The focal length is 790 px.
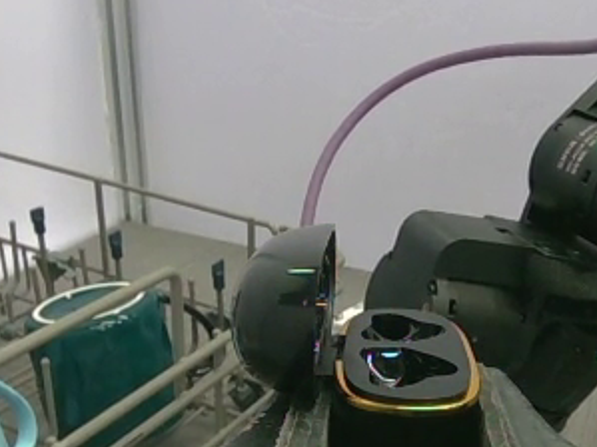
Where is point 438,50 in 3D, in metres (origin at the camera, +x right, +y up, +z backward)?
(0.145, 0.177, -0.809)

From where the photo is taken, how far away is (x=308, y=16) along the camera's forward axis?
87.4cm

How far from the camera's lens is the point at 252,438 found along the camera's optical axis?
0.103 m

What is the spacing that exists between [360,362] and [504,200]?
2.369ft

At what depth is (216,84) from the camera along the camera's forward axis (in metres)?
0.960

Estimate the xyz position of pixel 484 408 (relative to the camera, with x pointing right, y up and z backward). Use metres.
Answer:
(0.028, -0.028, -0.115)

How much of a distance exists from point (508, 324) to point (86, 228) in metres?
0.775

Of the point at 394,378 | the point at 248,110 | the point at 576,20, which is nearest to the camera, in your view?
the point at 394,378

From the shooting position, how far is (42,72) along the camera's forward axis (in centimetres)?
91.9

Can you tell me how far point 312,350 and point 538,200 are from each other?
0.839 feet

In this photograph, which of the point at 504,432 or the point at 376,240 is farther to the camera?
the point at 376,240

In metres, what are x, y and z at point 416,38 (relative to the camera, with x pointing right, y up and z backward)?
(0.123, 0.190, -0.819)

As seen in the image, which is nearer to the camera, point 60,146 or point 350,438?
point 350,438

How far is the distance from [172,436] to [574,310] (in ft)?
1.175

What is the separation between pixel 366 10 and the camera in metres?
0.839

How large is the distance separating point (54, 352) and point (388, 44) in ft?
1.626

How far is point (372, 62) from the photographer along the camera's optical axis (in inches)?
33.50

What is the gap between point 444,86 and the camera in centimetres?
81.4

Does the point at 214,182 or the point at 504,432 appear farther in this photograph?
the point at 214,182

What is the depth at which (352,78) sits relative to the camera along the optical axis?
0.867 m

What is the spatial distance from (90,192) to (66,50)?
0.551 feet

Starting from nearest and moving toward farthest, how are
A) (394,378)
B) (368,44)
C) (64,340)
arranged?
(394,378) < (64,340) < (368,44)

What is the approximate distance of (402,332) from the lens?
136 mm
